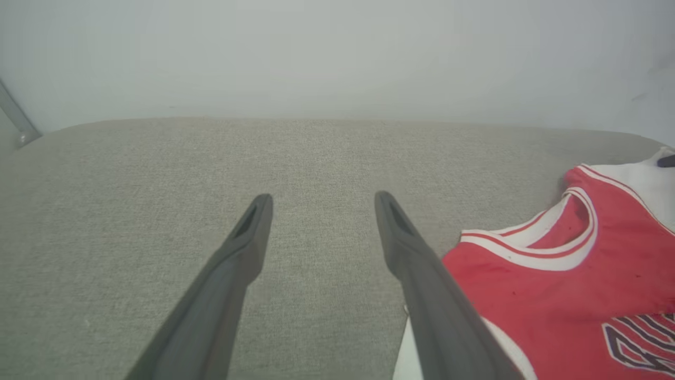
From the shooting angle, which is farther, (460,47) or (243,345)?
(460,47)

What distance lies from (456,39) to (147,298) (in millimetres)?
567

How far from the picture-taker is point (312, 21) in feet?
1.372

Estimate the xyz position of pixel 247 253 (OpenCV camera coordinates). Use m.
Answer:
(-0.026, 0.021, 0.078)

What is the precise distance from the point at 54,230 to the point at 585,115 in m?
0.985

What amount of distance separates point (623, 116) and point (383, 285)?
923mm

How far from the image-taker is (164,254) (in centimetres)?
19.2

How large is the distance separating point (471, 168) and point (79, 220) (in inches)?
15.23

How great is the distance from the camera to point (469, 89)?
538 mm

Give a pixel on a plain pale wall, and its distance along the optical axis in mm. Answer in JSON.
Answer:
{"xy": [338, 53], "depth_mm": 456}

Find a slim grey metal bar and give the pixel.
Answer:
(15, 117)

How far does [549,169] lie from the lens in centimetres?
32.0

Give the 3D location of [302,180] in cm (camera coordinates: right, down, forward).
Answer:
(-3.3, -0.2, 26.0)

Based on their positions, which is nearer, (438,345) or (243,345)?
(438,345)

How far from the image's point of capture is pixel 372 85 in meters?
0.505

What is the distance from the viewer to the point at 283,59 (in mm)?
452

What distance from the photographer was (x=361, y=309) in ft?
0.575

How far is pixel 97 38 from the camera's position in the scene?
39.2cm

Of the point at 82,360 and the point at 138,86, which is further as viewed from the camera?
the point at 138,86
